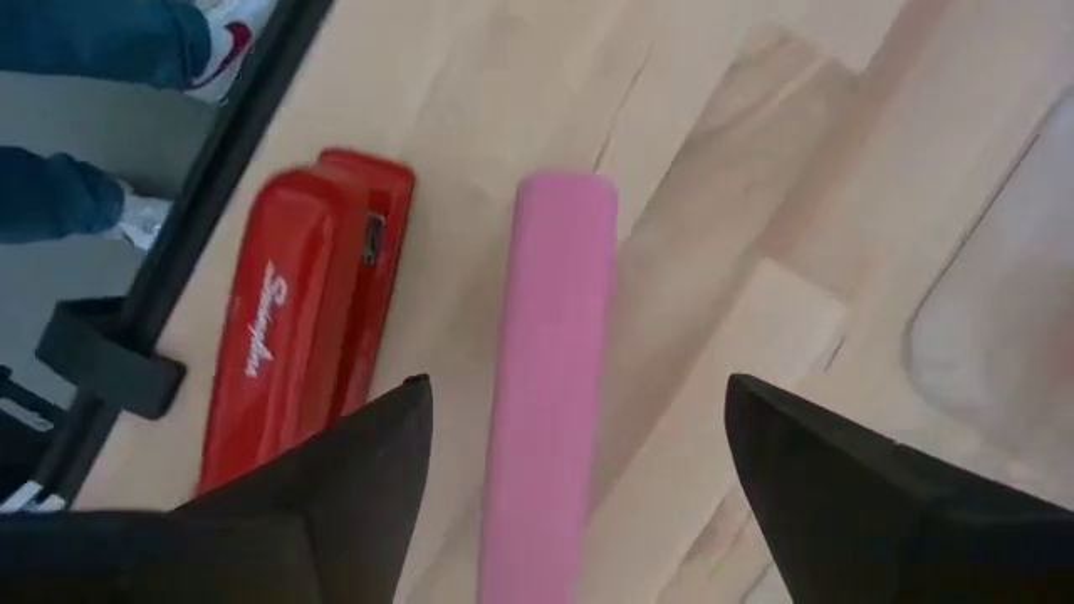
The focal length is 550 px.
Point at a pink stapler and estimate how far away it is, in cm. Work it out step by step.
Location: (546, 386)
Endpoints: (496, 384), (596, 395)
Size in pixels = sqrt((596 - 496)^2 + (395 - 384)^2) = 101 px
Physical size ≈ 3.0 cm
Depth = focal length * physical size / size in pixels = 550 * 3.0 / 101 = 16.3 cm
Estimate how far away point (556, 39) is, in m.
0.212
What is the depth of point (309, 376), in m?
0.174
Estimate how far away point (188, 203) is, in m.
0.221
